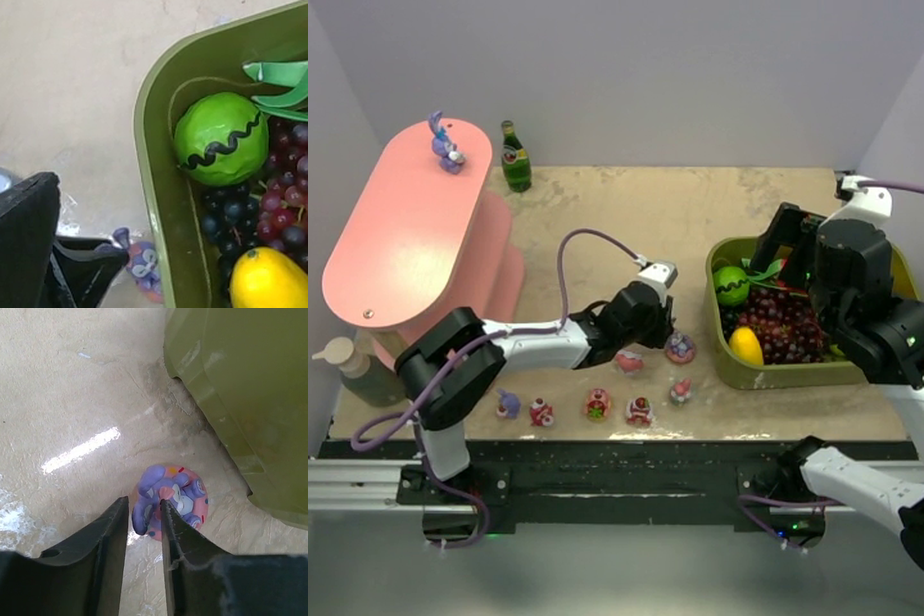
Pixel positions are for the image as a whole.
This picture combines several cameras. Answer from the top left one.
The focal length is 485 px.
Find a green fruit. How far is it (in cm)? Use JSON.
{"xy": [219, 135], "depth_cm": 38.8}
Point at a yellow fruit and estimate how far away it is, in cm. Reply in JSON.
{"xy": [278, 301], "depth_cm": 35.6}
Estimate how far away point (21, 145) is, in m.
0.583
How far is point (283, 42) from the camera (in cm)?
41.2
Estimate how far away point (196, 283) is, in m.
0.385
